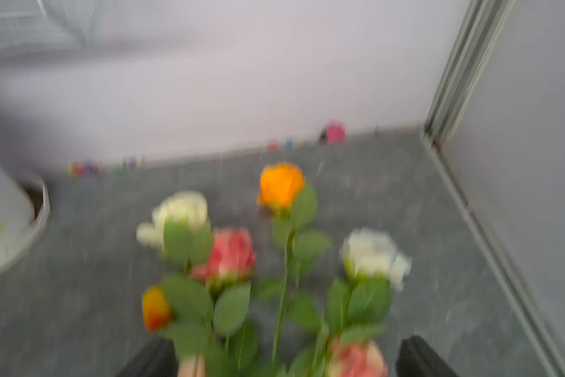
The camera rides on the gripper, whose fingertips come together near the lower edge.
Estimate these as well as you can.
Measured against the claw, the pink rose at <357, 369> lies right.
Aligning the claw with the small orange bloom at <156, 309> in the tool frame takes 15 cm to the left and 20 cm down.
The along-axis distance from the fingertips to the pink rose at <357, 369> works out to 13 cm.
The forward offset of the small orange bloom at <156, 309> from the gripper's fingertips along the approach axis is 19 cm.
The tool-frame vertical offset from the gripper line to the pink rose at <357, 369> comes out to 19 cm down.
